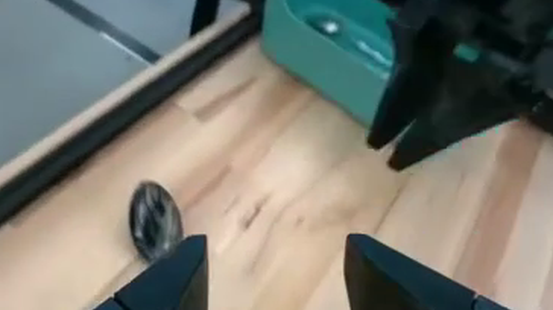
Which is nearer to the camera, would you say: the surface at (142, 117) or the surface at (40, 3)?
Answer:
The surface at (142, 117) is nearer.
Camera-wise, the surface at (178, 72) or the surface at (67, 90), which is closer?
Answer:
the surface at (178, 72)
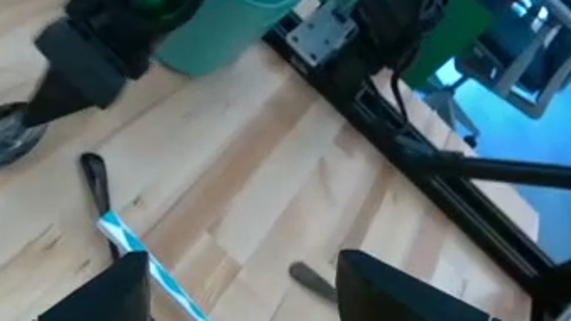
Which is nearer to the camera, would you say: the surface at (100, 78) or the surface at (335, 164)?
Answer:
The surface at (100, 78) is nearer.
Camera-wise, the surface at (205, 206) or the surface at (543, 213), which is closer?
Answer:
the surface at (205, 206)
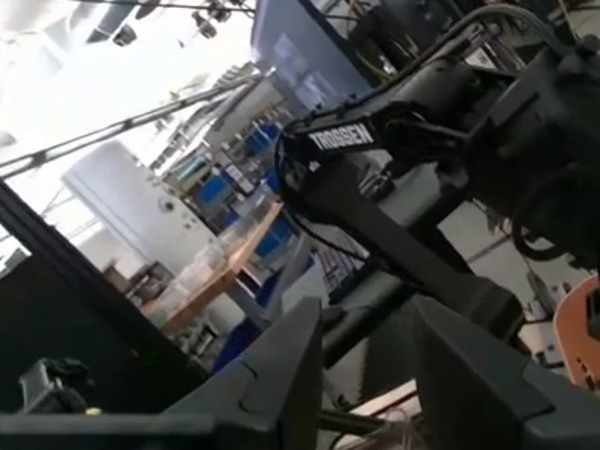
Which is nearer to the camera, would you say: the surface at (188, 297) or the surface at (128, 226)?
Answer:
The surface at (188, 297) is nearer.
Camera-wise, the surface at (302, 181) or the surface at (573, 353), which is closer?
Answer:
the surface at (573, 353)
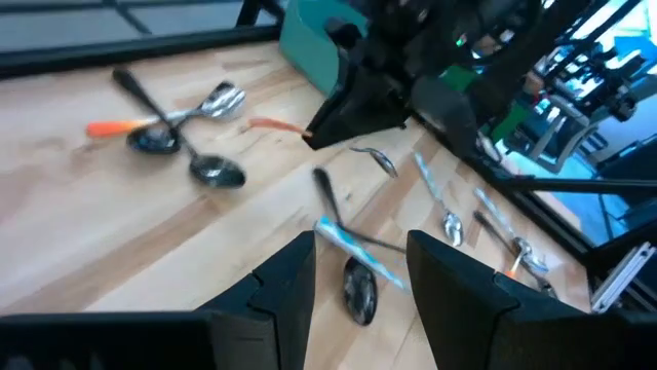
Which is nearer to the camera, would you say: the surface at (320, 40) or the surface at (633, 335)?
Answer:
The surface at (633, 335) is nearer.
Camera-wise, the surface at (336, 146) or the surface at (26, 266), which is closer?
Answer:
the surface at (26, 266)
